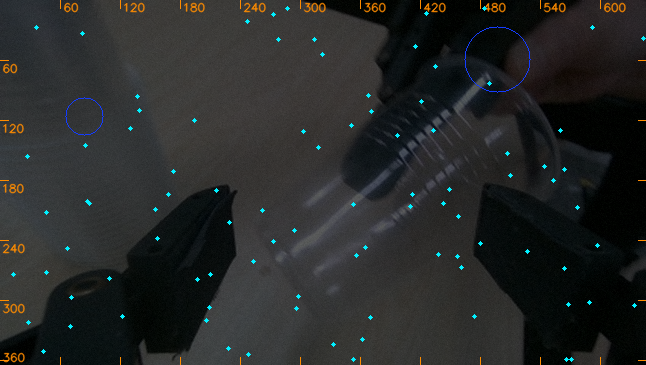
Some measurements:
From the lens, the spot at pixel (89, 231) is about 16.1 cm away.
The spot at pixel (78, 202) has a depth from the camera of 14.7 cm.
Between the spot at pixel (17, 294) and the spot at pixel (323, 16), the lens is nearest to the spot at pixel (17, 294).
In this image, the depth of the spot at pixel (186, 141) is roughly 25.9 cm.
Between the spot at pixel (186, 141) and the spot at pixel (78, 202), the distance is 11.9 cm.
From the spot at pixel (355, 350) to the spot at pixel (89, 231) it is 14.7 cm.
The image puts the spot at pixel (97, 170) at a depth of 14.0 cm.
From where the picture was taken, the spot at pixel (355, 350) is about 17.2 cm away.
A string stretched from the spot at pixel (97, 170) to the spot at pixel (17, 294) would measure 9.2 cm.
